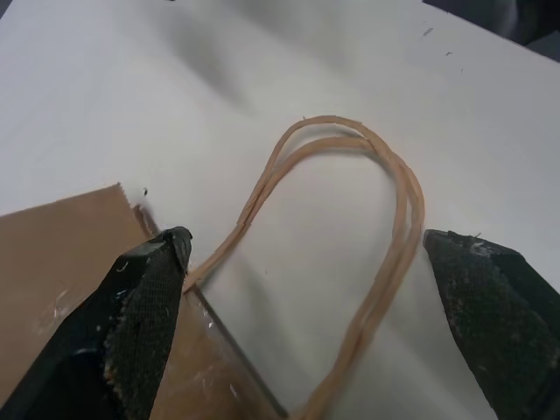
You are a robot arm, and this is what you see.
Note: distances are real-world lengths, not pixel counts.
(1) If I drew a straight line from the spot at pixel (65, 322) to the spot at pixel (436, 64), how long would it be?
Solution: The straight-line distance between the spot at pixel (65, 322) and the spot at pixel (436, 64) is 13.2 cm.
(2) Which is closer to the camera if you compare the spot at pixel (381, 237) and the spot at pixel (65, 322)?
Solution: Between the spot at pixel (65, 322) and the spot at pixel (381, 237), the nearer to the camera turns out to be the spot at pixel (65, 322).
(3) I'd like the distance from the camera to the spot at pixel (436, 64).
Solution: The range from the camera to the spot at pixel (436, 64) is 12.1 cm.
(4) Which is at less depth: the spot at pixel (466, 303) or the spot at pixel (329, 222)?
Solution: Of the spot at pixel (466, 303) and the spot at pixel (329, 222), the one in front from the camera's view is the spot at pixel (466, 303).
(5) From the camera's point of view, which is nearer: the spot at pixel (239, 253) or the spot at pixel (539, 297)?
Solution: For the spot at pixel (239, 253) versus the spot at pixel (539, 297), closer to the camera is the spot at pixel (539, 297).
